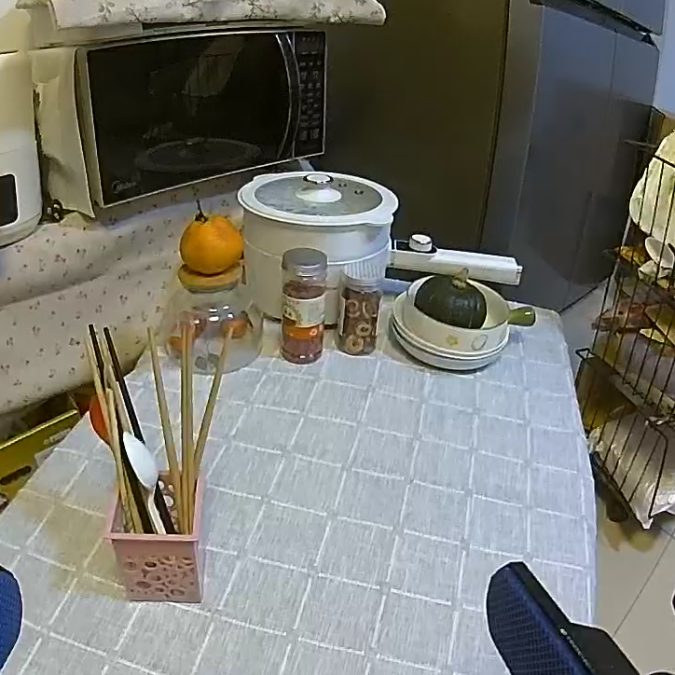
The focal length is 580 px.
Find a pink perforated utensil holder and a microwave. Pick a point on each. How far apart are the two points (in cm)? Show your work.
Pink perforated utensil holder: at (156, 566), depth ≈ 46.7 cm
Microwave: at (141, 119), depth ≈ 73.9 cm
Offset in the image plane ≈ 55.6 cm
Depth offset = 73.9 - 46.7 = 27.2 cm
Distance = √(offset in the image plane² + depth offset²) = √(55.6² + 27.2²) = 61.9 cm
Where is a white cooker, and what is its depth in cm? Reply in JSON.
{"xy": [332, 213], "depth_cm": 75.7}
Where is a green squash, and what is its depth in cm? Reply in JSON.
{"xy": [451, 300], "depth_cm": 72.6}
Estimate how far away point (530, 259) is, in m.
1.058
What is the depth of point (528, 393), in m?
0.728
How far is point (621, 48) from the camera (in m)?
0.895
